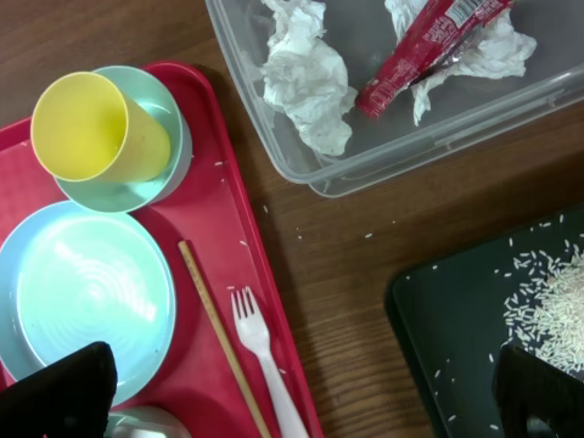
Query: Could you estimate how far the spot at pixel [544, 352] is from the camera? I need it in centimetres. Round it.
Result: 29 cm
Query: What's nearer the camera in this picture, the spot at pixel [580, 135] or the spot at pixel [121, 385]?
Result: the spot at pixel [580, 135]
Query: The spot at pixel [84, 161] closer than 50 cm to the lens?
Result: yes
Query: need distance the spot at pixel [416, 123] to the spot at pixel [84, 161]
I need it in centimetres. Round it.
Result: 26 cm
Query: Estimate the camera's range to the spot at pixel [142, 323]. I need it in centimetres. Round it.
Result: 35 cm
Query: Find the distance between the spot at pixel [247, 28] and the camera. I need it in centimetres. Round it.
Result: 34 cm
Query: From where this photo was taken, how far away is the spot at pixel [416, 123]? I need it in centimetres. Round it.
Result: 31 cm
